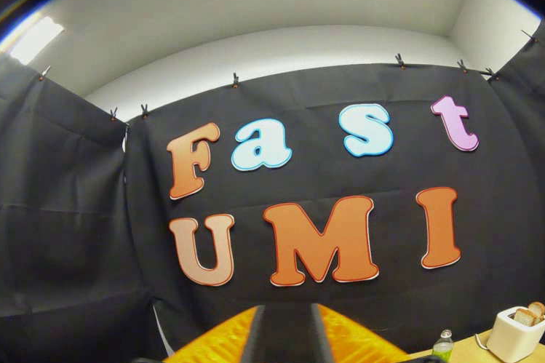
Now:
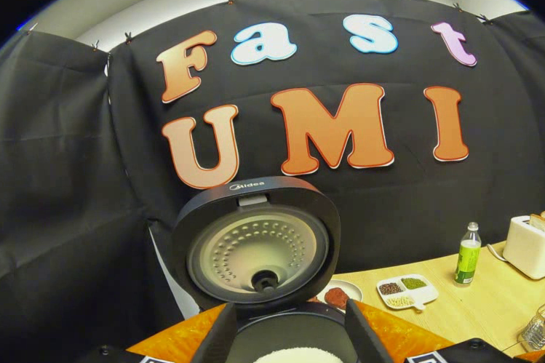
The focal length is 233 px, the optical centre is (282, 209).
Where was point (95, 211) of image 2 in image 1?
[103, 287]
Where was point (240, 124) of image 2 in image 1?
[236, 233]
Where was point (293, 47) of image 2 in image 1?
[288, 153]
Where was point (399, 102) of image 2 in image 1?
[389, 213]
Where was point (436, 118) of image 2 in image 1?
[427, 224]
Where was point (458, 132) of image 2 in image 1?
[451, 234]
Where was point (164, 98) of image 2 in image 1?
[171, 194]
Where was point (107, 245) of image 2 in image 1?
[111, 317]
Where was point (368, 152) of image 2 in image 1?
[353, 267]
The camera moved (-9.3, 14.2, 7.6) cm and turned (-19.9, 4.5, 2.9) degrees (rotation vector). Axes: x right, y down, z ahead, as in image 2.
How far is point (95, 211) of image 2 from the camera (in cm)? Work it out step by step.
Match in image 1: (103, 287)
Lens distortion: too large to triangulate
Depth ≈ 65.0 cm
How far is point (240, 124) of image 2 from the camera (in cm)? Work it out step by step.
Match in image 1: (236, 233)
Lens distortion: too large to triangulate
Depth ≈ 73.7 cm
